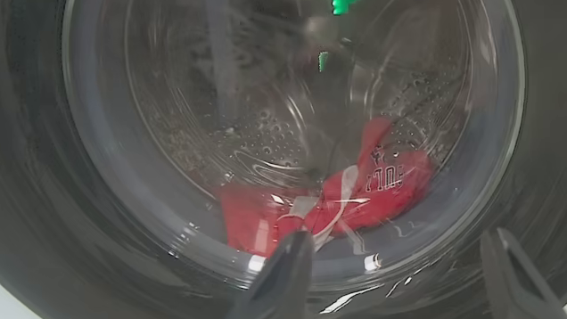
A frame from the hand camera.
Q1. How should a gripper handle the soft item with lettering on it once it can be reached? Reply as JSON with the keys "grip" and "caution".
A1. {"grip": "pinch a bunched fold of the fabric firmly", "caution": "it may be wet, so lift slowly and avoid snagging it on the rim"}

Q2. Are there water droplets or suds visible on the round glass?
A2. Yes, there are.

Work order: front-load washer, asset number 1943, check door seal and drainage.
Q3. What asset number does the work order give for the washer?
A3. The washer's asset number is 1943.

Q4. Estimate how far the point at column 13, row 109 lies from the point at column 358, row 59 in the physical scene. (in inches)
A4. around 9.4 inches

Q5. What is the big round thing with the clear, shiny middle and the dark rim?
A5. A washing machine door

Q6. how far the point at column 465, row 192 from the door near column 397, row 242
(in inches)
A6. around 3.0 inches

